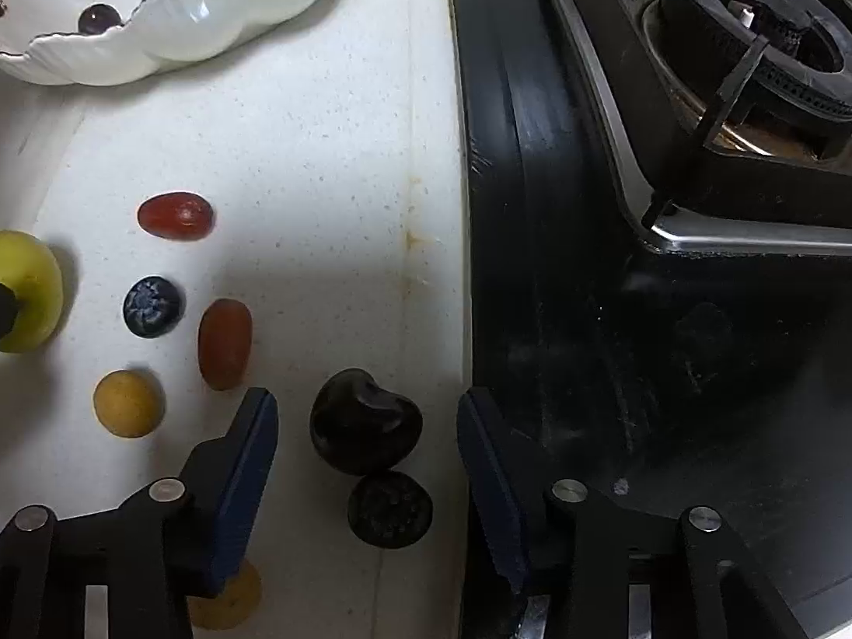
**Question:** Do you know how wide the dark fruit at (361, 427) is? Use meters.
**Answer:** ~0.028 m

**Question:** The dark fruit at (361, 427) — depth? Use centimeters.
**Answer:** ~11.7 cm

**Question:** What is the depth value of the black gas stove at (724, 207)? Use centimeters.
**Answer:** ~11.6 cm

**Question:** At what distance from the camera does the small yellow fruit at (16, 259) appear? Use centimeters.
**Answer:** ~14.1 cm

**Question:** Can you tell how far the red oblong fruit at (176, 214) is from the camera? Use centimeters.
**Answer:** ~16.8 cm

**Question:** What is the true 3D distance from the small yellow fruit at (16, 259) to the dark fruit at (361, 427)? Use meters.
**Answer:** ~0.136 m

